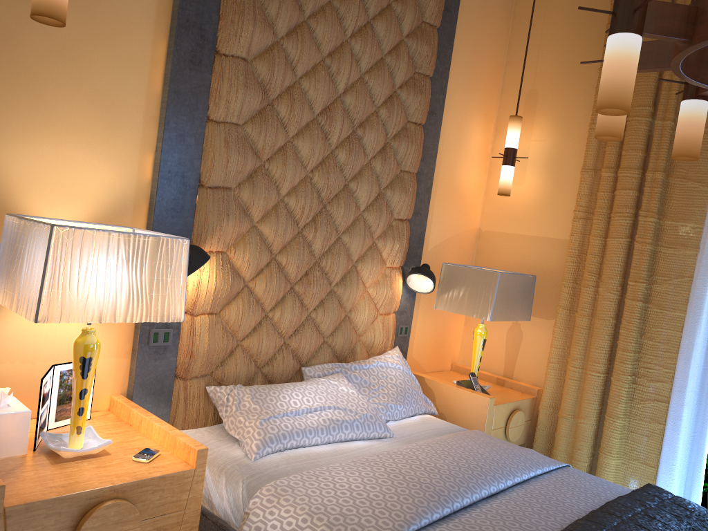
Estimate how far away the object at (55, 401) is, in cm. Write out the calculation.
Edges: (70, 362), (34, 451)
Actual size ≈ 35.9 cm
Apparent size = √((70 - 34)² + (451 - 362)²) = 96 px
Focal length ≈ 610 px
Depth = focal length · actual size / apparent size = 610 · 35.9 / 96 = 228.1 cm
